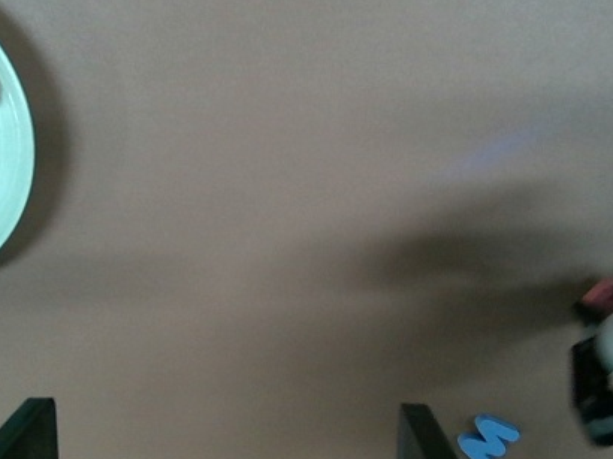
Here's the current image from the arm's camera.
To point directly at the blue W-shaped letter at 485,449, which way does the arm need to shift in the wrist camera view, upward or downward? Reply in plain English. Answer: To point straight at the blue W-shaped letter at 485,449, the robot's hand shifts in its camera picture down.
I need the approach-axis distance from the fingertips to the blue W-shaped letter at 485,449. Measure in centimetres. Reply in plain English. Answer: For the fingertips to be even with the blue W-shaped letter at 485,449, the arm must advance 24.1 cm.
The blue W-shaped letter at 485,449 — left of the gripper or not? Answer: Nope
